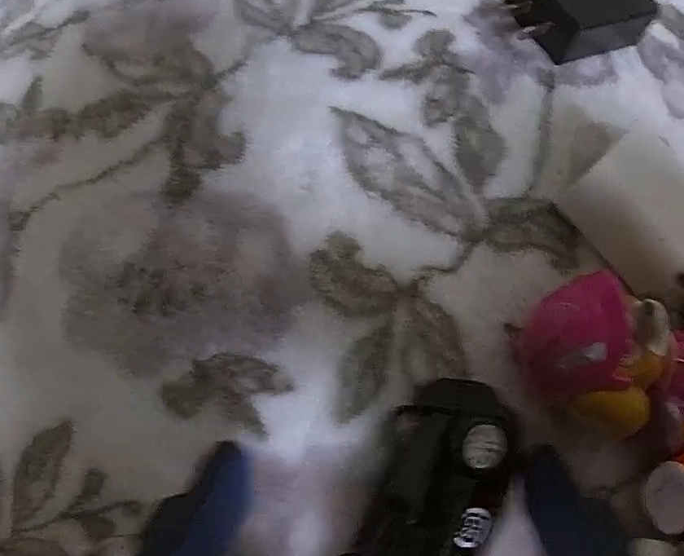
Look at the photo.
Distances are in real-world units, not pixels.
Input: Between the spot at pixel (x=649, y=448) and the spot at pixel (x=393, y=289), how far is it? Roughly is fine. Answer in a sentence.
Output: distance from the spot at pixel (x=393, y=289) to the spot at pixel (x=649, y=448) is roughly 0.10 m
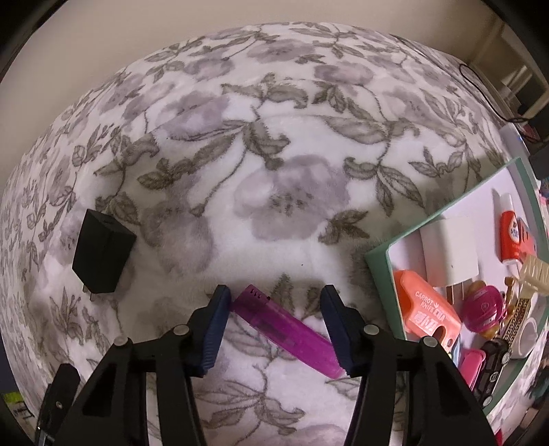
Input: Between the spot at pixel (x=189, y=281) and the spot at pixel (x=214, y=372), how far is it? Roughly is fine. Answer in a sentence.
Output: distance from the spot at pixel (x=214, y=372) to the spot at pixel (x=189, y=281) is roughly 0.06 m
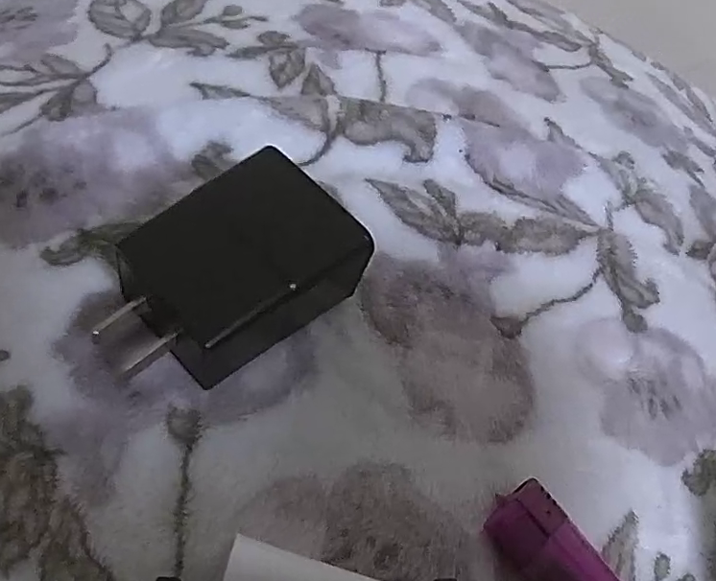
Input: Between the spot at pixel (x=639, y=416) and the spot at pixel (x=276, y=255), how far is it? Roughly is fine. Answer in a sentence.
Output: distance from the spot at pixel (x=276, y=255) to the spot at pixel (x=639, y=416) is roughly 0.13 m
